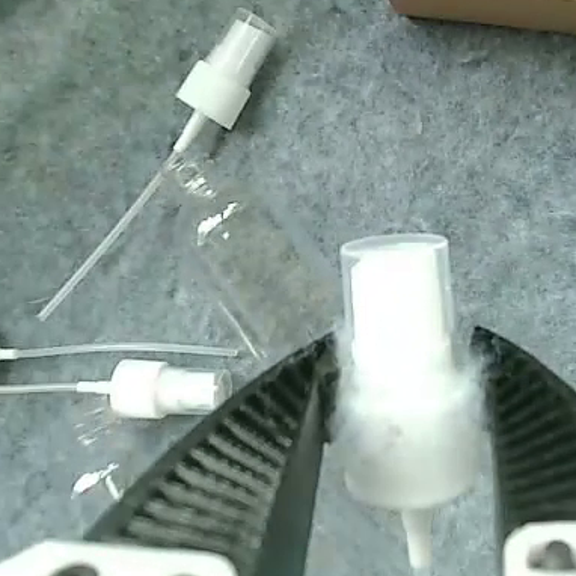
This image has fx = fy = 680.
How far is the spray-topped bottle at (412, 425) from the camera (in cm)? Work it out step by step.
Real size ≈ 2.4 cm
Endpoints: (338, 425), (480, 425)
Size in pixels = 480 - 338 = 142 px
Distance = focal length × real size / size in pixels = 680 × 2.4 / 142 = 11.5 cm
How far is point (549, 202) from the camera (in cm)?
24.8
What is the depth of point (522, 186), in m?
0.249
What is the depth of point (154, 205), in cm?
26.9
